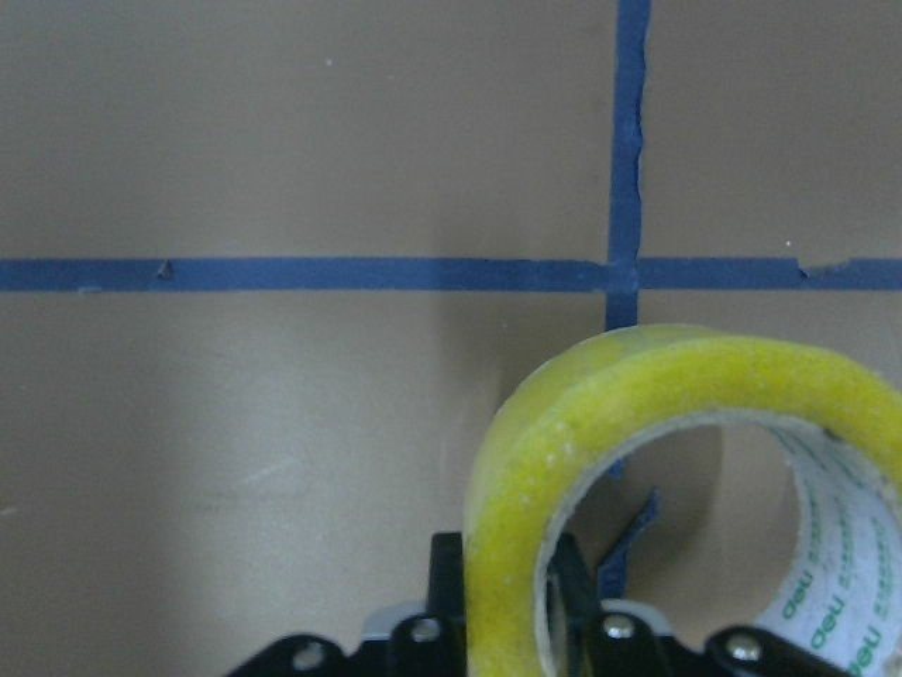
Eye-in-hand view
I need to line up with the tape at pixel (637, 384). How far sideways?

I'd say 2.6 centimeters right.

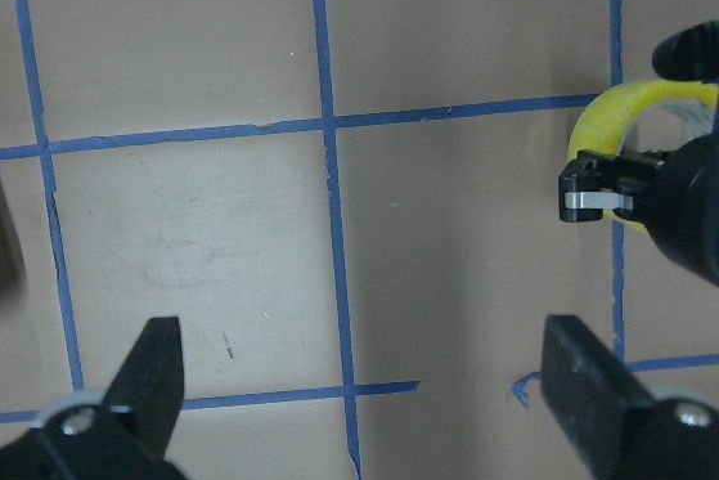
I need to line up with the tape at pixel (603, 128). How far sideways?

I'd say 17.9 centimeters right.

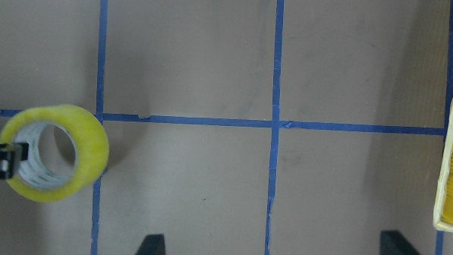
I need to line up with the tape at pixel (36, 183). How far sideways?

I'd say 26.0 centimeters left.

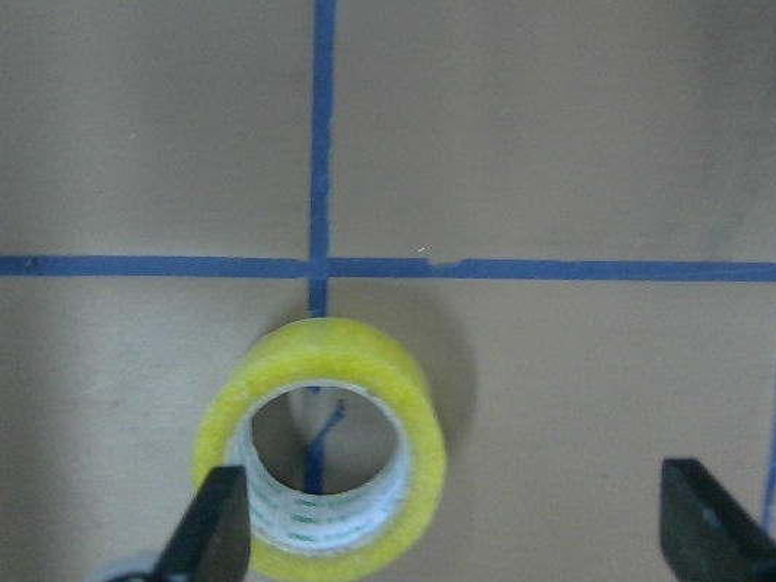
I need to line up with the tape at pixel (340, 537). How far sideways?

I'd say 4.0 centimeters left.

